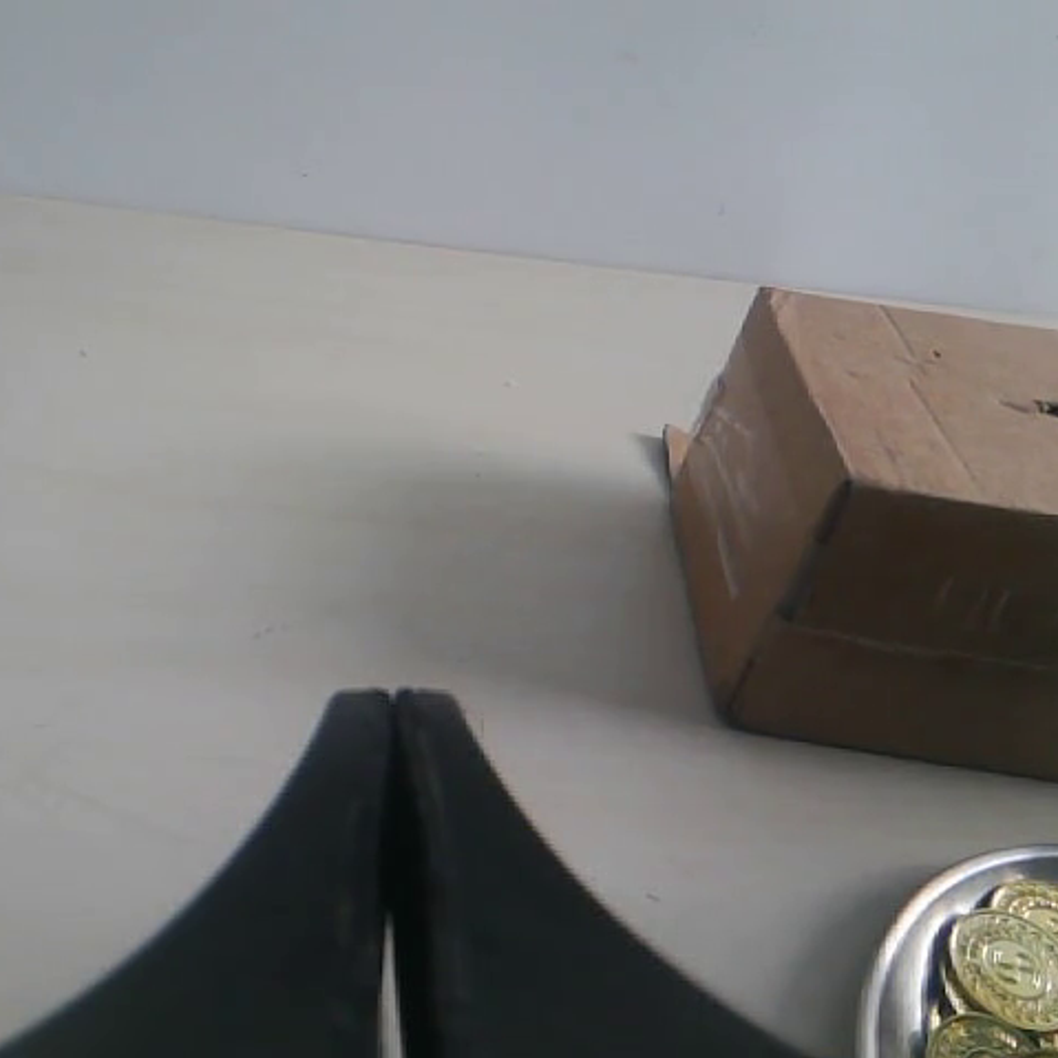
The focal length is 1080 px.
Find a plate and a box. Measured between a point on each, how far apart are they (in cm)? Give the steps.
Plate: pixel (902, 957), depth ≈ 29.3 cm
Box: pixel (926, 555), depth ≈ 31.9 cm
Difference across the image ≈ 10.7 cm
Depth difference = 31.9 − 29.3 = 2.6 cm
Distance = √(difference across the image² + depth difference²) = √(10.7² + 2.6²) = 11.0 cm
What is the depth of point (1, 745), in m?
0.328
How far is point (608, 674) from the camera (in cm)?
38.3
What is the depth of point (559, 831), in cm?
32.7
